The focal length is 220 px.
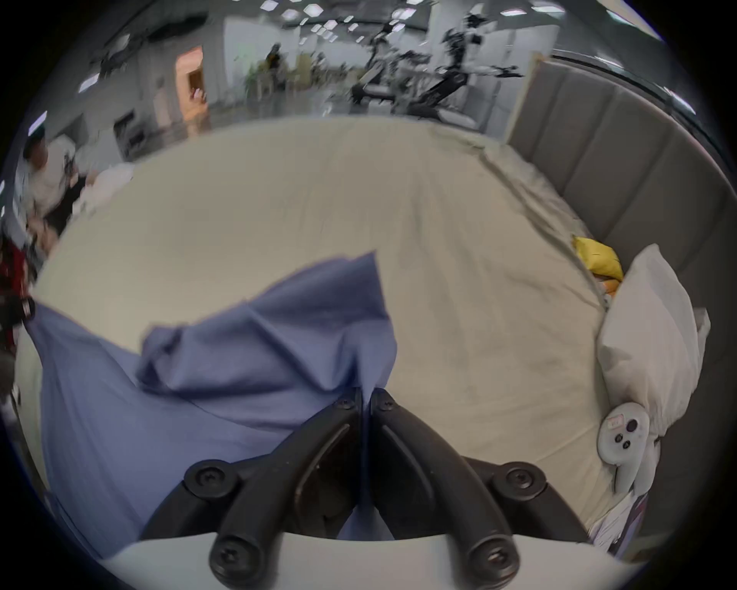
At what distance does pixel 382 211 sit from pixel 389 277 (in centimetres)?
8.8

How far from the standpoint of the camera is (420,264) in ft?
0.614

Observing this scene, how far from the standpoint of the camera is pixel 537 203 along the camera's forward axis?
27.3 centimetres

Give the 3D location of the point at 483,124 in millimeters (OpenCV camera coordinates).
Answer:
(1517, -2260, 2031)

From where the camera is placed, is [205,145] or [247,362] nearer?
[247,362]

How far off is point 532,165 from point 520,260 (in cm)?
44.1

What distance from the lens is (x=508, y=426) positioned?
0.118 m

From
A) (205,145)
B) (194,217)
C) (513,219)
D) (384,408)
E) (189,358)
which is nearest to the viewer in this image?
(384,408)

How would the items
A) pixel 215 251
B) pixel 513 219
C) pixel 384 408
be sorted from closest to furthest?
pixel 384 408
pixel 215 251
pixel 513 219

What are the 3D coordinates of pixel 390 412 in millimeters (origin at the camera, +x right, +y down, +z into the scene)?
(9, 48, 81)

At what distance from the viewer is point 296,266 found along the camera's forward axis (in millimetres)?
177

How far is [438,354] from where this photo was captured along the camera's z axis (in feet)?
0.479

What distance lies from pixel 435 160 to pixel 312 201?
236 millimetres

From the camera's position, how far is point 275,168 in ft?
0.887

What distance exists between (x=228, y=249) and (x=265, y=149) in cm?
26.8

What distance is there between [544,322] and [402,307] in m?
0.145

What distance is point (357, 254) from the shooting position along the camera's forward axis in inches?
7.38

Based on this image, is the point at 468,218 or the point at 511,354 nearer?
the point at 511,354

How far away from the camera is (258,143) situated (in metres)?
0.340

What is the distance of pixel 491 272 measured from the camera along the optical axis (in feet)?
0.621

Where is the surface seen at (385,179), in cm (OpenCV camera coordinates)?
(2.3, -15.3, 26.2)

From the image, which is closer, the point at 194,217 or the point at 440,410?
the point at 440,410

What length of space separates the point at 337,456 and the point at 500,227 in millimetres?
278
